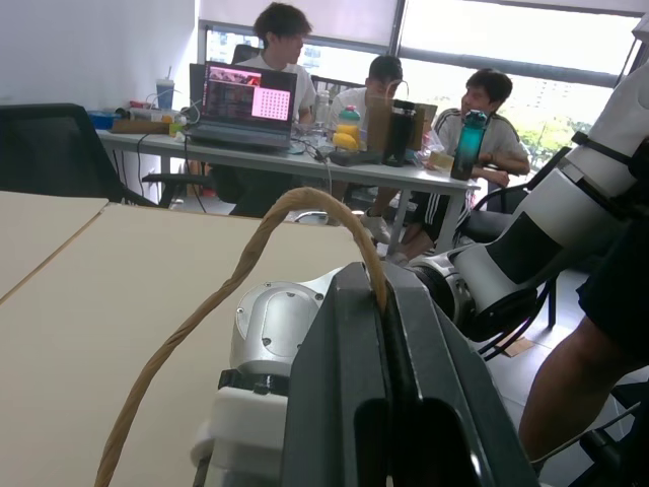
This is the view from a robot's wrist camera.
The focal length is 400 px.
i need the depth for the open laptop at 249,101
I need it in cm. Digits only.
140.6
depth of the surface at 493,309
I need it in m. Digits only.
0.329
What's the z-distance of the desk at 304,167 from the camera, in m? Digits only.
1.226
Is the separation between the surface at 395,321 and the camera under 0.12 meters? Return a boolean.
True
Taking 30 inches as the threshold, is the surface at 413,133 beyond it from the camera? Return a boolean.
True
